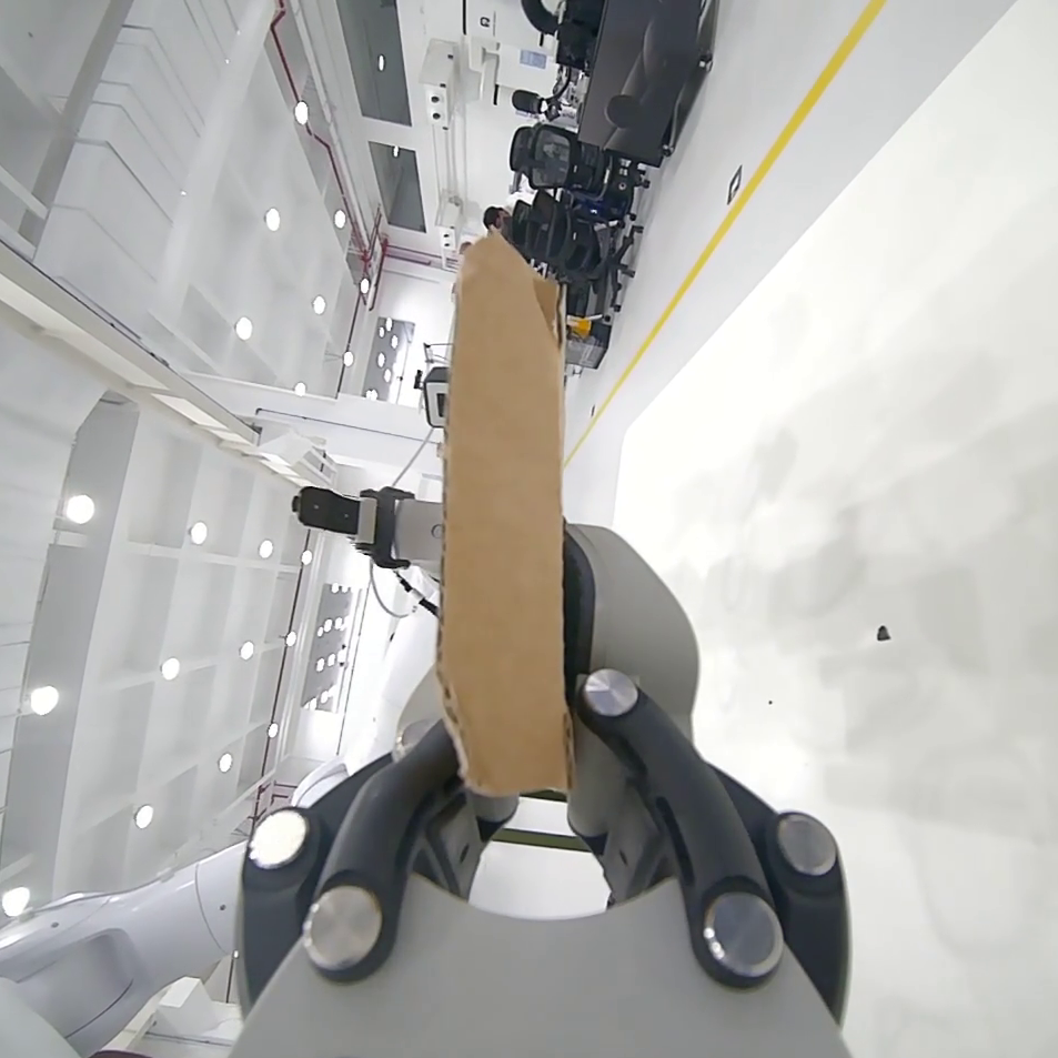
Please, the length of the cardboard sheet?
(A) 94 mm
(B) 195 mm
(A)
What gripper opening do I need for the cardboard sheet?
19 mm
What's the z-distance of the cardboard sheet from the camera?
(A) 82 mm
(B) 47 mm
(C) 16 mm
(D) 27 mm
(A)
